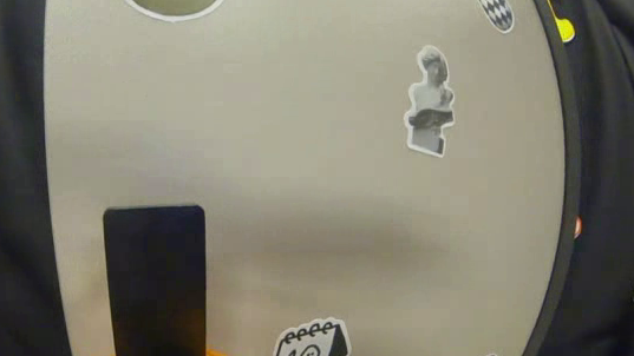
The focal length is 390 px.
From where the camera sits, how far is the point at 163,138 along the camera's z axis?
0.137m

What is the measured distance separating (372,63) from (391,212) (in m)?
0.080

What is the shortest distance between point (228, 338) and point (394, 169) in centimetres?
11.7

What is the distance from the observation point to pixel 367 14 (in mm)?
180

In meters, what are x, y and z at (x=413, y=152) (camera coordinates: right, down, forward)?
(0.051, -0.014, 0.190)

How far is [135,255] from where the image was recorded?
0.341ft

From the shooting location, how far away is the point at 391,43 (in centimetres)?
18.6

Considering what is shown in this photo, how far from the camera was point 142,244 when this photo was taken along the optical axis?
0.106 meters

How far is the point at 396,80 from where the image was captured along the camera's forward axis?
0.185 metres

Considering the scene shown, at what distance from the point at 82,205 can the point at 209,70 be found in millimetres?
81

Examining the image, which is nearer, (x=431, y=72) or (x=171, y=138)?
(x=171, y=138)

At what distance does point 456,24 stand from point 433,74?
5.0 cm

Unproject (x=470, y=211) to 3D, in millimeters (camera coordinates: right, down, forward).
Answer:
(93, 20, 210)

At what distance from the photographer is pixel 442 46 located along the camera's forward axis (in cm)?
20.3

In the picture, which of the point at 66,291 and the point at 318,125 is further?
the point at 318,125

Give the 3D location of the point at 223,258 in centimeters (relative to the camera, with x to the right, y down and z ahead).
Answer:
(-3.7, 3.7, 14.6)

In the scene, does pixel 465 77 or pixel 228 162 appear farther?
pixel 465 77

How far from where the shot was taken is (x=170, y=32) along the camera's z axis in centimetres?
14.0

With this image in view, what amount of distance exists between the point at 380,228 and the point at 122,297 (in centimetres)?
12.0

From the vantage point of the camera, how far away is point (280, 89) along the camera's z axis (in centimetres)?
15.6
